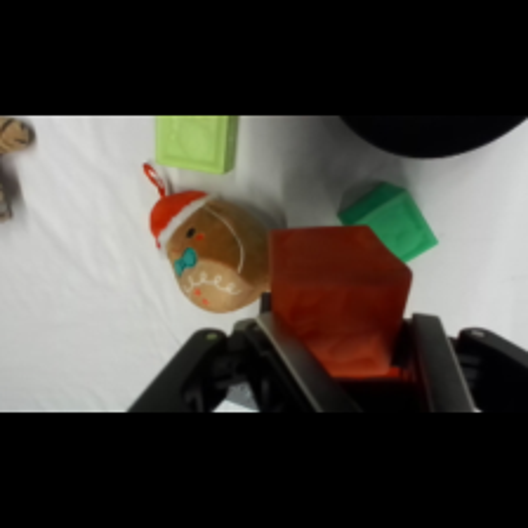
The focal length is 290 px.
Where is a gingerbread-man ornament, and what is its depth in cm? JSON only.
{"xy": [206, 253], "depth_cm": 22.2}
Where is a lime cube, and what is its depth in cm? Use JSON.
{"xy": [196, 142], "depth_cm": 22.2}
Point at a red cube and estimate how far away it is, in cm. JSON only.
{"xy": [340, 300], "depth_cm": 11.2}
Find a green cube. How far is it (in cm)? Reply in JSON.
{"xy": [392, 220], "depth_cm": 23.3}
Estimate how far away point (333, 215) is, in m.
0.285
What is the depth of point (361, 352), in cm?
12.2
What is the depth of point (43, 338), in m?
0.362
